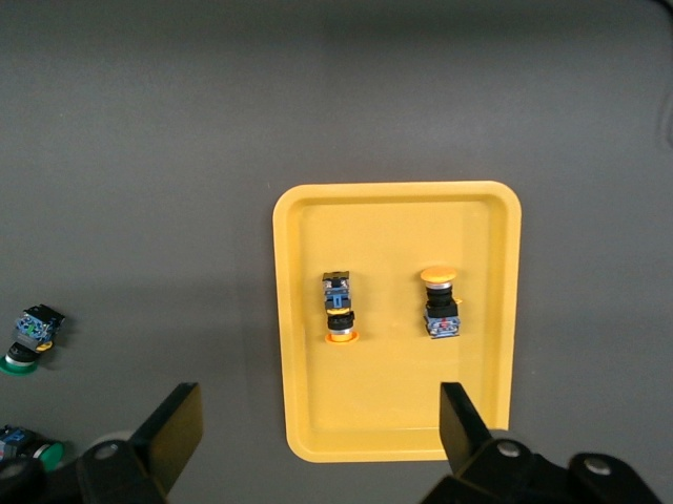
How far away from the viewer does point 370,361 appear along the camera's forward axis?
19.68 inches

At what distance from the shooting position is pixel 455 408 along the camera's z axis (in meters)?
0.13

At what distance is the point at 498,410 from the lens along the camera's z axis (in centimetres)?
48.4

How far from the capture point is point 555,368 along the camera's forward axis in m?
0.50

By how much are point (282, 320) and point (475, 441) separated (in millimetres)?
364

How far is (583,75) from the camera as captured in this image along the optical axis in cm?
43.5

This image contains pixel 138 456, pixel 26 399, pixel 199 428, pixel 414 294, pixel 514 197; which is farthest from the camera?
pixel 26 399

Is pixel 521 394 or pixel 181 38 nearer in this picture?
pixel 181 38

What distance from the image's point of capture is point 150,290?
19.22 inches

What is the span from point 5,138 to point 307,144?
343mm

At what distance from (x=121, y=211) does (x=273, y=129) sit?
0.665ft

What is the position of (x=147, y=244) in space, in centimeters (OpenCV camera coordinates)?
(-22.6, -1.1, 47.8)

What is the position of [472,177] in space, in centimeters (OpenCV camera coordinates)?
(15.0, -8.5, 45.7)

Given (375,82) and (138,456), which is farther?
(375,82)

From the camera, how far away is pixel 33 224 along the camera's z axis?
475 mm

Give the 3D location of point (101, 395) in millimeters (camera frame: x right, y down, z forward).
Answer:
(-304, 182, 515)

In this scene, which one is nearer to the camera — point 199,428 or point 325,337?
point 199,428

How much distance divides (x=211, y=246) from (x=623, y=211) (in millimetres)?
476

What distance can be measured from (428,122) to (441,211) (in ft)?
0.33

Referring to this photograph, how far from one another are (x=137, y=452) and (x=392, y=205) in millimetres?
386

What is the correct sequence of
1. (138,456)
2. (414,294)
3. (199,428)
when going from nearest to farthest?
(138,456) < (199,428) < (414,294)

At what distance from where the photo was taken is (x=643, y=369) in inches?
19.58

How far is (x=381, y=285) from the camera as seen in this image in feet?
1.57
